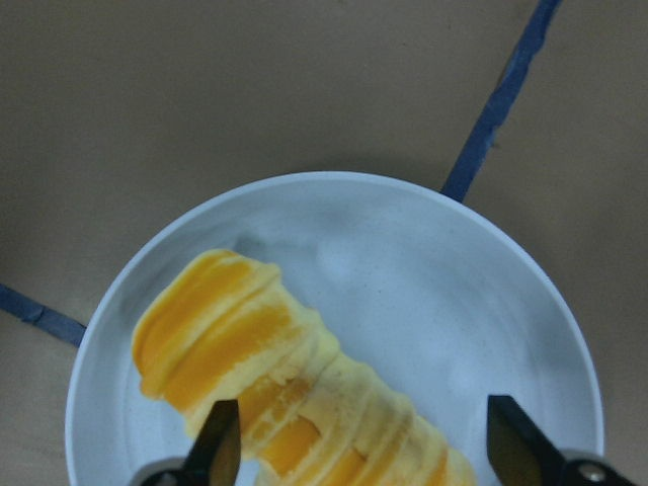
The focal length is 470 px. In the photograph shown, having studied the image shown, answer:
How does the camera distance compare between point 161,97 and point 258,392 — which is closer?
point 258,392

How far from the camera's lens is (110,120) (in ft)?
0.662

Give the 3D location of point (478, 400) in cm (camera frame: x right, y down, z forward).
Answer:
(6.4, 6.5, 19.6)

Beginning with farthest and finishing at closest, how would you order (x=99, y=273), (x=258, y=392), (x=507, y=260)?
(x=99, y=273)
(x=507, y=260)
(x=258, y=392)

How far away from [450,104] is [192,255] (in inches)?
4.79

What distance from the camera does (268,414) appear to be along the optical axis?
0.493 ft

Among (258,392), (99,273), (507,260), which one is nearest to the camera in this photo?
(258,392)

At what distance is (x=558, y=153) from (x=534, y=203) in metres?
0.023

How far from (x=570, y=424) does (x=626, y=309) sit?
53 millimetres

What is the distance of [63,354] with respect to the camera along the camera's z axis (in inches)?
8.13

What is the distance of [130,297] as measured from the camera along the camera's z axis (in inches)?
7.12

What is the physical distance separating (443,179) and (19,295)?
0.625 feet

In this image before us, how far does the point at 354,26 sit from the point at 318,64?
22mm

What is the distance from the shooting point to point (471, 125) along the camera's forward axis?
0.195 meters

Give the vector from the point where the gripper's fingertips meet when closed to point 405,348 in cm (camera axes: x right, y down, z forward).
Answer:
(2.1, -1.4, 3.6)

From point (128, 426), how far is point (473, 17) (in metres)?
0.224

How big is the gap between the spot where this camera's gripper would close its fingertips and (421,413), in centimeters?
4.8

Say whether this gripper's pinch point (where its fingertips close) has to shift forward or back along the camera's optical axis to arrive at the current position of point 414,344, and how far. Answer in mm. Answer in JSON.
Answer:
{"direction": "forward", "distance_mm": 36}

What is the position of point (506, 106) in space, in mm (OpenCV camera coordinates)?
(75, -57, 195)

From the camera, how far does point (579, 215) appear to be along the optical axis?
194 millimetres

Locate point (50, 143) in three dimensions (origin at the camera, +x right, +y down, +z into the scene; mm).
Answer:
(-119, -44, 203)

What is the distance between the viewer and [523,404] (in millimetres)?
192

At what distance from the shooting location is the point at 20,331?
20.7 cm

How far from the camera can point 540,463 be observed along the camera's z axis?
0.112 metres

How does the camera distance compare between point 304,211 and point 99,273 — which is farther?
point 99,273

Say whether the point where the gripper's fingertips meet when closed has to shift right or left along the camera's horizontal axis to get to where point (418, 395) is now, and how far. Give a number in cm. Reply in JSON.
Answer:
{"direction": "right", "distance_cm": 2.7}
